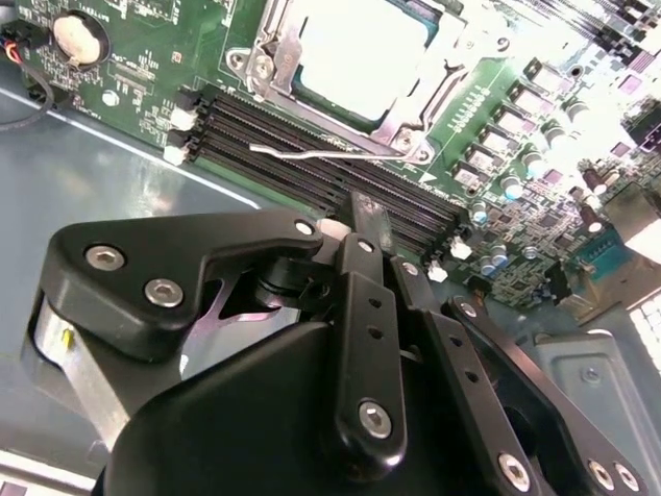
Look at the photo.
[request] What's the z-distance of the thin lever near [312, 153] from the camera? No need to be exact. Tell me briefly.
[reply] It's roughly 20 centimeters from the lens.
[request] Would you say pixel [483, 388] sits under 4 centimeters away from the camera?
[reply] no
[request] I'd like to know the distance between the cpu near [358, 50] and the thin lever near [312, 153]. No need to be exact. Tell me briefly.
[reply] They're about 5 centimeters apart.
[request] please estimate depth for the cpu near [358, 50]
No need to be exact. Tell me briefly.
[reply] Estimated at 16 centimeters.
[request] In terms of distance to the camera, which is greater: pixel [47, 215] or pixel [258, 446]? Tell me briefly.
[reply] Pixel [47, 215] sits farther back.
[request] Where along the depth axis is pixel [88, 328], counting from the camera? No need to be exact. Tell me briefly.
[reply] About 7 centimeters from the camera.
